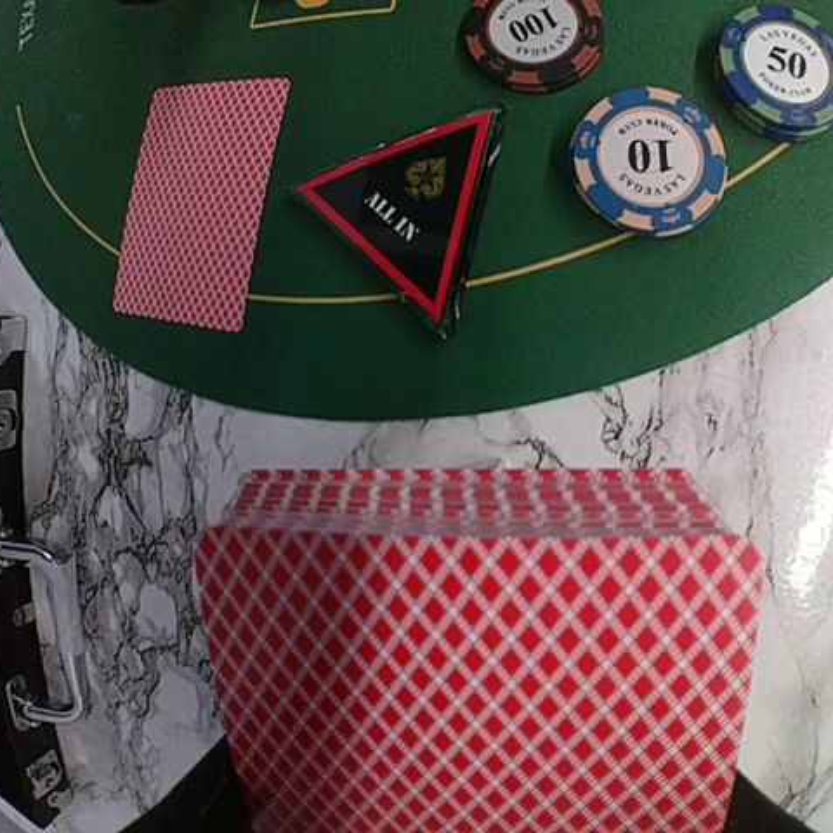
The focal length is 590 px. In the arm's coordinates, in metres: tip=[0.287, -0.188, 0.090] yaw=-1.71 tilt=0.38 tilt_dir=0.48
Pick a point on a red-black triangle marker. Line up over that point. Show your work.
Red-black triangle marker: at (405, 200)
Where the gripper would land: (524, 569)
Offset right in the picture: about -0.029 m
Offset up in the picture: about 0.108 m
Picture right, in the arm's axes = (cos(yaw), sin(yaw)) = (cos(-1.71), sin(-1.71)) = (-0.139, -0.990)
Picture up, in the arm's axes = (-sin(yaw), cos(yaw)) = (0.990, -0.139)
Move = offset right * picture right + offset up * picture up = -0.029 * (-0.139, -0.990) + 0.108 * (0.990, -0.139) = (0.111, 0.014) m
Target = tip + move = (0.287, -0.188) + (0.111, 0.014) = (0.398, -0.174) m
Length of the move = sqrt(0.111^2 + 0.014^2) = 0.112 m
Already lined up (within 0.02 m)? 0.112 >= 0.02, so no
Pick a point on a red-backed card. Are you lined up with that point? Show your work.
Red-backed card: at (212, 134)
Where the gripper would land: (524, 569)
Offset right in the picture: about -0.104 m
Offset up in the picture: about 0.146 m
Picture right, in the arm's axes = (cos(yaw), sin(yaw)) = (cos(-1.71), sin(-1.71)) = (-0.139, -0.990)
Picture up, in the arm's axes = (-sin(yaw), cos(yaw)) = (0.990, -0.139)
Move = offset right * picture right + offset up * picture up = -0.104 * (-0.139, -0.990) + 0.146 * (0.990, -0.139) = (0.159, 0.083) m
Target = tip + move = (0.287, -0.188) + (0.159, 0.083) = (0.446, -0.105) m
Length of the move = sqrt(0.159^2 + 0.083^2) = 0.179 m
Lined up (within 0.02 m)? 0.179 >= 0.02, so no
